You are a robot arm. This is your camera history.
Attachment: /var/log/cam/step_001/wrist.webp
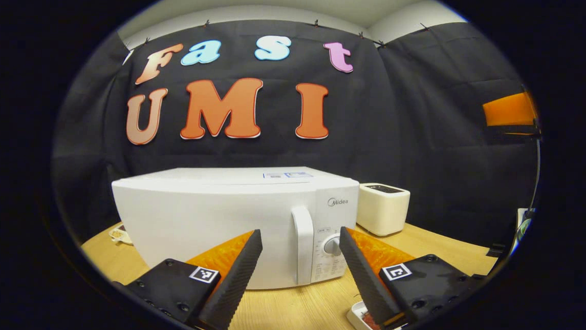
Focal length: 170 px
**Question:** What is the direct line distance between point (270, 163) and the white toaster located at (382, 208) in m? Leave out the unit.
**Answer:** 0.487

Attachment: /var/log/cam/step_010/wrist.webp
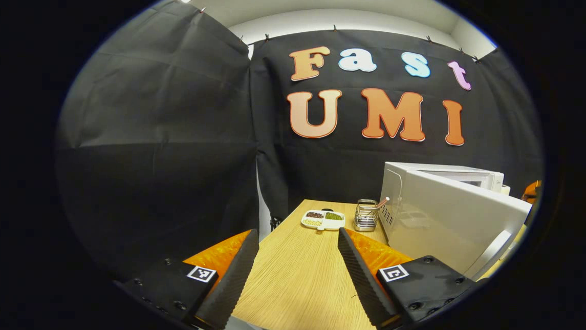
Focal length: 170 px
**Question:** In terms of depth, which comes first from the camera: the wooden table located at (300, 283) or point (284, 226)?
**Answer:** wooden table located at (300, 283)

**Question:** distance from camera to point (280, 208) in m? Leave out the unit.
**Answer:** 1.116

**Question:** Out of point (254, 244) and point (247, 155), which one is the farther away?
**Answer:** point (247, 155)

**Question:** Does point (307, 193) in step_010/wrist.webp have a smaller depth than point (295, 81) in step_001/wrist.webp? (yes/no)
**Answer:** No

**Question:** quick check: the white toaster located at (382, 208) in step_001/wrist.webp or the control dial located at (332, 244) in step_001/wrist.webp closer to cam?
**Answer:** control dial

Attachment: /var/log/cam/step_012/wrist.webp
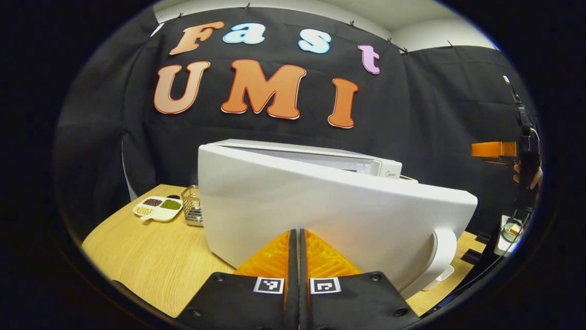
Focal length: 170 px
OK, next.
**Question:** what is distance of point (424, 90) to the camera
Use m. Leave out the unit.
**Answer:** 0.736

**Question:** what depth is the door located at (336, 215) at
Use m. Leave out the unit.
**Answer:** 0.130

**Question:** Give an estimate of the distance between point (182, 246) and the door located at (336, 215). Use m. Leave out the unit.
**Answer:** 0.364

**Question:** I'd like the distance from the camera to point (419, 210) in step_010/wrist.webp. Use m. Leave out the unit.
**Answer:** 0.258

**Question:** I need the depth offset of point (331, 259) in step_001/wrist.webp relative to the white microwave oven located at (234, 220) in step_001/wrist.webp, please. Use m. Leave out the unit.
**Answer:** 0.033

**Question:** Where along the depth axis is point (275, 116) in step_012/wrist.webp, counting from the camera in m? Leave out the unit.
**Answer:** 0.736

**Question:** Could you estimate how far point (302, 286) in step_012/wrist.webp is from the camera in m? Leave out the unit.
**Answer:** 0.070

